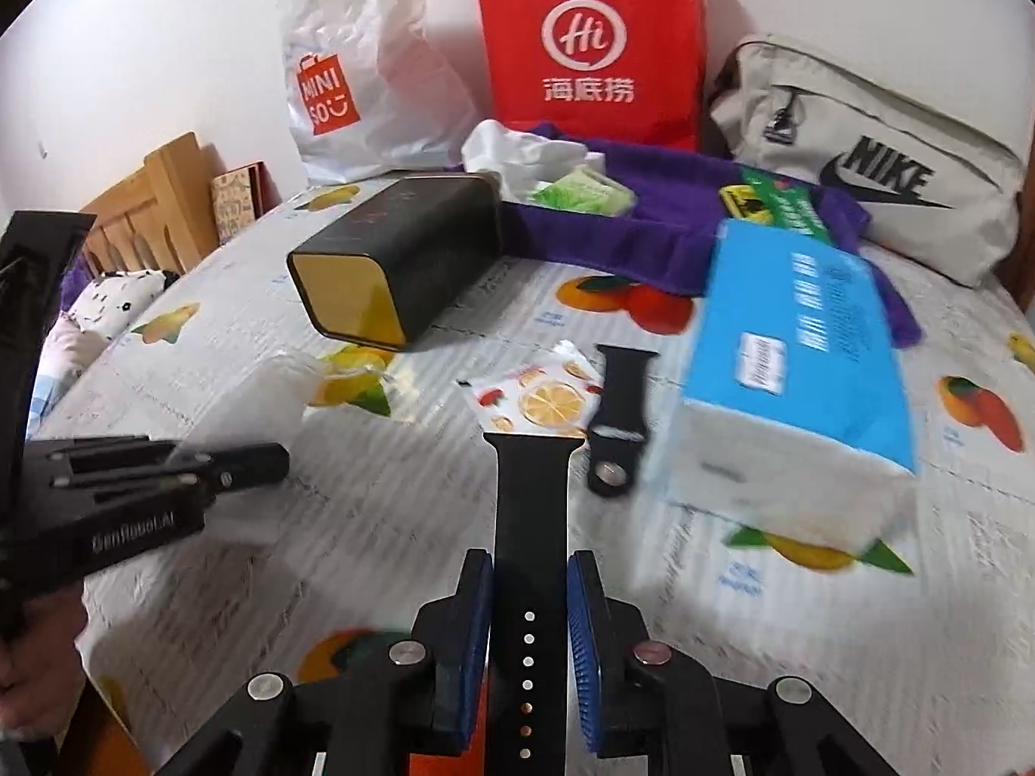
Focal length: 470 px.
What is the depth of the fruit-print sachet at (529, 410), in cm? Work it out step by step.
True size ≈ 6.2 cm
Endpoints: (484, 430), (601, 379)
Size in pixels = √((601 − 484)² + (430 − 379)²) = 128 px
Depth = focal length × true size / size in pixels = 470 × 6.2 / 128 = 22.8 cm
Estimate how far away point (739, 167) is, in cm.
35.1
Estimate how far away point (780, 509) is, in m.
0.149
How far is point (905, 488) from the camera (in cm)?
11.5
